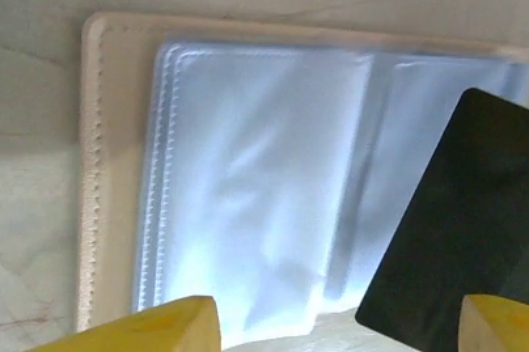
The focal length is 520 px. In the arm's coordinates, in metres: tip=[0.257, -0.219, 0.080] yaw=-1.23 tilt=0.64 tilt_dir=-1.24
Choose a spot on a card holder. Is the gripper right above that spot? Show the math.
Card holder: pixel (287, 152)
Spot straight below the gripper: (195, 176)
Error right in the image ≈ 0.027 m
Error up in the image ≈ 0.000 m
Image right, in the arm's axes = (cos(yaw), sin(yaw)) = (cos(-1.23), sin(-1.23)) = (0.334, -0.942)
Image up, in the arm's axes = (-sin(yaw), cos(yaw)) = (0.942, 0.334)
Move = error right × image right + error up × image up = 0.027 × (0.334, -0.942) + 0.000 × (0.942, 0.334) = (0.009, -0.025) m
Target = tip + move = (0.257, -0.219) + (0.009, -0.025) = (0.266, -0.244) m
Length of the move = √(0.009² + (-0.025)²) = 0.027 m
Lined up (within 0.02 m)? 0.027 ≥ 0.02, so no
